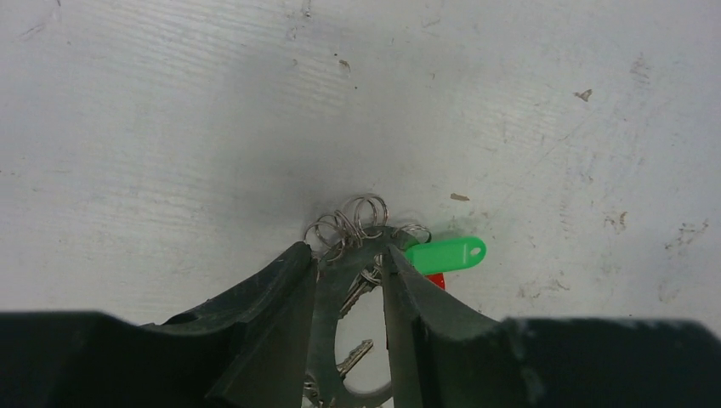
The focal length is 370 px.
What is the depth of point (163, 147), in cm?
16.7
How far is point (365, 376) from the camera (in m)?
0.24
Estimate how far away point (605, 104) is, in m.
0.21
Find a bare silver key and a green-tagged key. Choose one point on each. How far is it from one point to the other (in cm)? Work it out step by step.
Bare silver key: at (361, 350), depth ~ 23.1 cm
Green-tagged key: at (457, 254), depth ~ 21.1 cm
Difference across the image ~ 8.3 cm
Depth difference = 23.1 - 21.1 = 2.0 cm
Total distance = sqrt(difference across the image**2 + depth difference**2) = sqrt(8.3**2 + 2.0**2) = 8.5 cm
